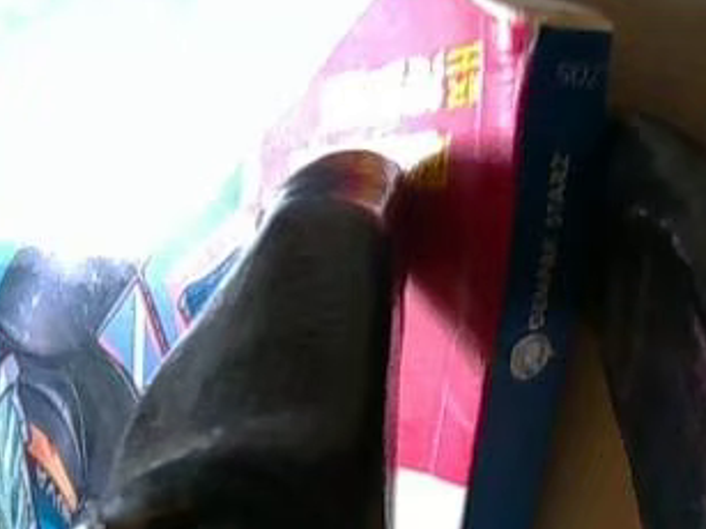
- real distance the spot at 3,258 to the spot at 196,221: 2.8 in.
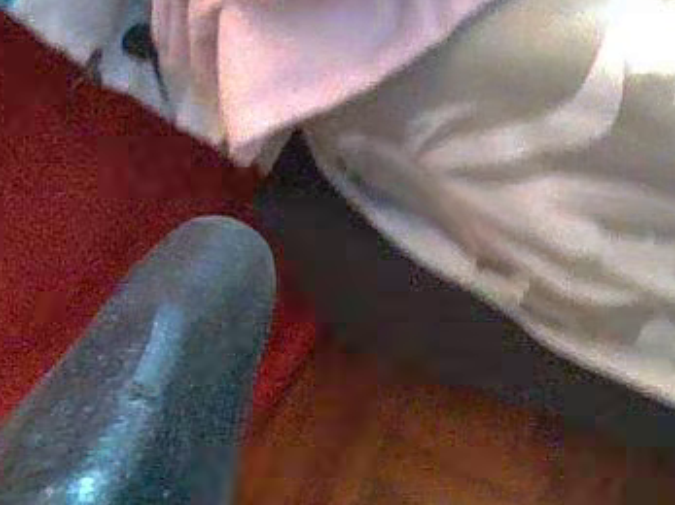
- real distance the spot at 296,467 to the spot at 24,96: 14.1 in.
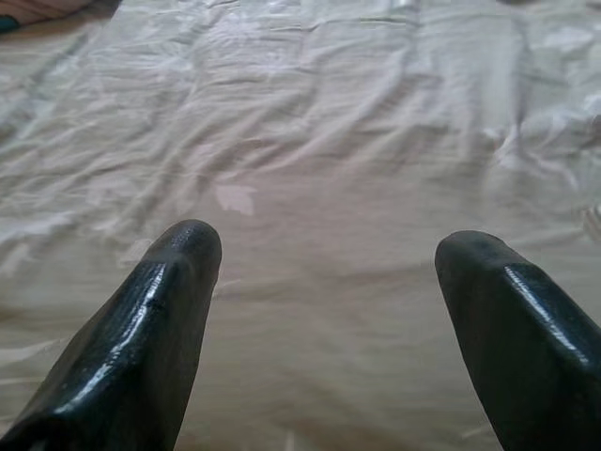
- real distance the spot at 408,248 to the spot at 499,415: 8.5 in.
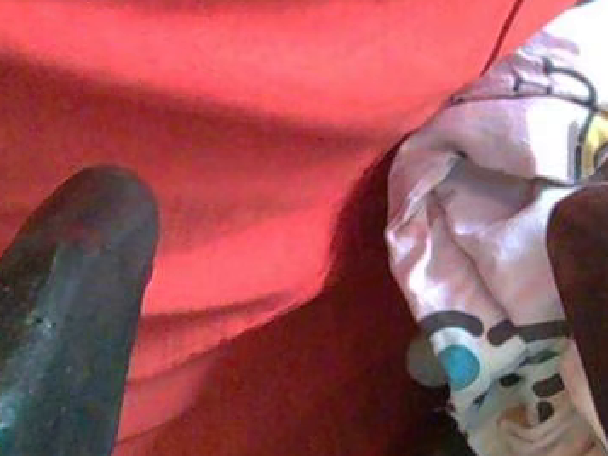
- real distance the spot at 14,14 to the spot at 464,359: 12.3 in.
